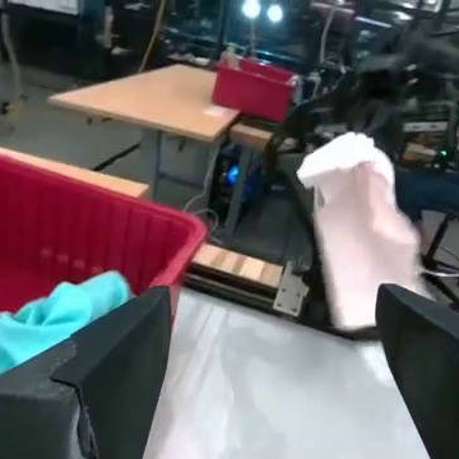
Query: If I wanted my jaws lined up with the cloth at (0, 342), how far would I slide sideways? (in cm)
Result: left: 23.5
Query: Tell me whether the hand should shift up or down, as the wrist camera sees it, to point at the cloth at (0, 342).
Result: down
